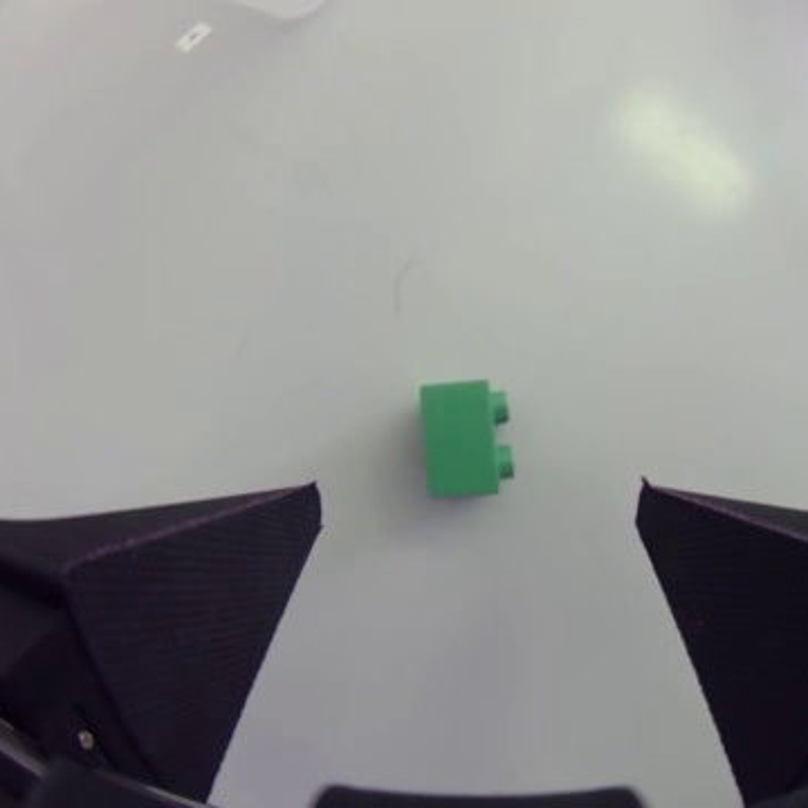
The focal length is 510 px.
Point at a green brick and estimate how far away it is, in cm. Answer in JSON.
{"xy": [465, 438], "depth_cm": 13.7}
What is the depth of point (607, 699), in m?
0.156
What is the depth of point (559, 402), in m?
0.170
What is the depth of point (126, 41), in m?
0.199
